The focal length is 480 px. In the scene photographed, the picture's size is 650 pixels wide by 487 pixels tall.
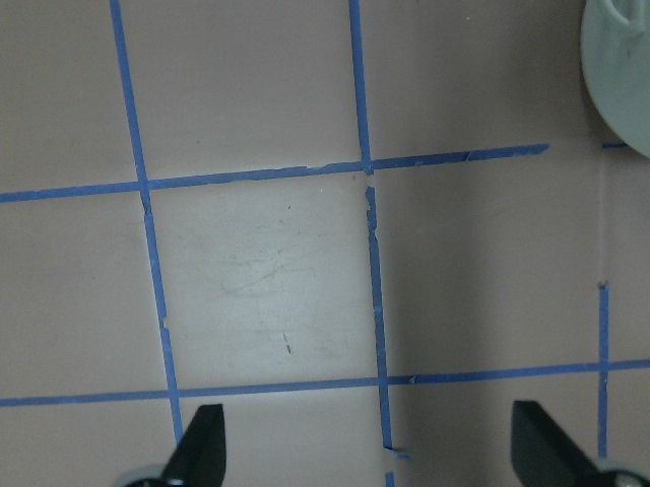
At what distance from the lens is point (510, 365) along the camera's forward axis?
513mm

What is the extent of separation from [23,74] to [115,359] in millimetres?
314

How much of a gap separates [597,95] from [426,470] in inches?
16.89

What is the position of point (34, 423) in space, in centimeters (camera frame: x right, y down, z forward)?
(-34.9, 21.2, 55.0)

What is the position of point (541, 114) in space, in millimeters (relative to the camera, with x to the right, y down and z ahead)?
(203, -125, 463)

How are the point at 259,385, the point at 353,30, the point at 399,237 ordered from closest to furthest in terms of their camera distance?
the point at 353,30 < the point at 399,237 < the point at 259,385

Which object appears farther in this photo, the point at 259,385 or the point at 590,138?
the point at 259,385

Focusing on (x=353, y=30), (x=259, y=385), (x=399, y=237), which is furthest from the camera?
(x=259, y=385)

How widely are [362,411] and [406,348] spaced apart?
89mm

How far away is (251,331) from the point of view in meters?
0.518

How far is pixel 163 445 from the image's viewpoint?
1.798ft

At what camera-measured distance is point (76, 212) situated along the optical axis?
0.502 meters

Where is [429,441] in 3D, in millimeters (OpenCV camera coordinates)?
(108, 225, 534)

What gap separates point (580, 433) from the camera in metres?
0.523

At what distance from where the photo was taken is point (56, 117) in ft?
1.584

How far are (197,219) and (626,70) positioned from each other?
0.420m

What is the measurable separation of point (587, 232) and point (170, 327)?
0.452m

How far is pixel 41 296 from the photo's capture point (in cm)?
52.3

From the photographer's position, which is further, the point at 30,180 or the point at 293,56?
the point at 30,180

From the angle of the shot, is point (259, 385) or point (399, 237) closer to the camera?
point (399, 237)

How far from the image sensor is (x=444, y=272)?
49.8cm

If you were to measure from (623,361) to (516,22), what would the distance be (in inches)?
14.46

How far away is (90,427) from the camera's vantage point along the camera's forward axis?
0.548 metres
